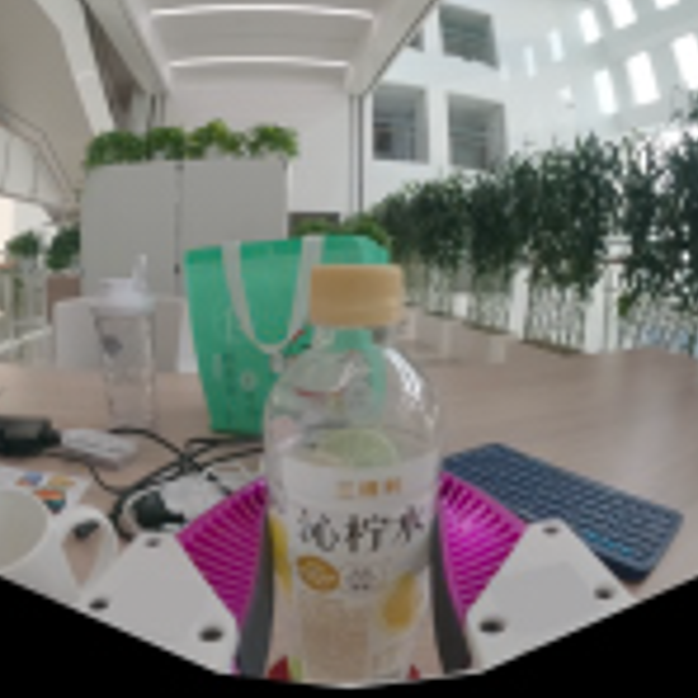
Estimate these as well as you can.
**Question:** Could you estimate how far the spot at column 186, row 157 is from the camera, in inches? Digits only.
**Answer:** 105.2

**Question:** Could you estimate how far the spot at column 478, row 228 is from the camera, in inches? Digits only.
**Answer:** 137.2

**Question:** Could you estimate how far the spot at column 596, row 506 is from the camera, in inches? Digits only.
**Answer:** 12.2

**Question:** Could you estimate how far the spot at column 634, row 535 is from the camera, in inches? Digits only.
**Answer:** 10.0

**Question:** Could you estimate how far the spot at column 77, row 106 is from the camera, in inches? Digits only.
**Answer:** 183.6

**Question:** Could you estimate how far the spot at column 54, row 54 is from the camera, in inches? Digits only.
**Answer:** 136.8

